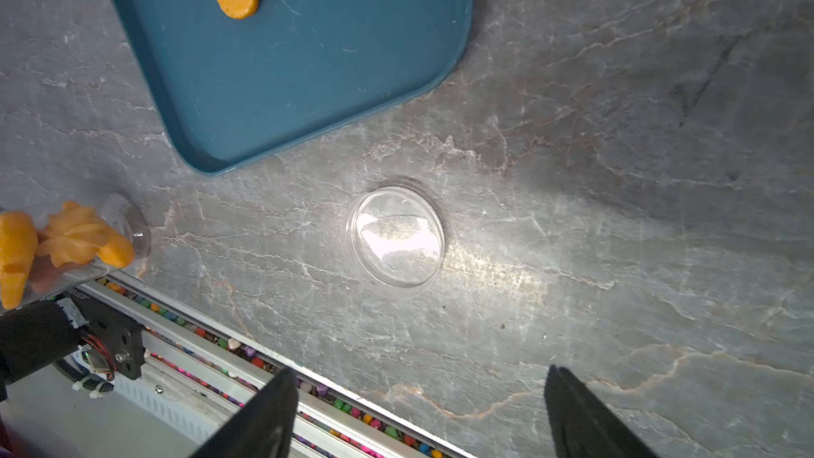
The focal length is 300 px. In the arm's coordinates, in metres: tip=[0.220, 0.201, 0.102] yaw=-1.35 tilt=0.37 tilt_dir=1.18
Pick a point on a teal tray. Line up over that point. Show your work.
Teal tray: pixel (353, 35)
Going straight down, the gripper lands at: (470, 266)
Error right in the image ≈ -0.067 m
Error up in the image ≈ 0.118 m
Image right, in the arm's axes = (cos(yaw), sin(yaw)) = (cos(-1.35), sin(-1.35)) = (0.219, -0.976)
Image up, in the arm's axes = (-sin(yaw), cos(yaw)) = (0.976, 0.219)
Move = error right · image right + error up · image up = -0.067 · (0.219, -0.976) + 0.118 · (0.976, 0.219) = (0.100, 0.091) m
Target = tip + move = (0.220, 0.201) + (0.100, 0.091) = (0.320, 0.292) m
Distance to move = √(0.100² + 0.091²) = 0.135 m
Lined up already (within 0.02 m)? 0.135 ≥ 0.02, so no
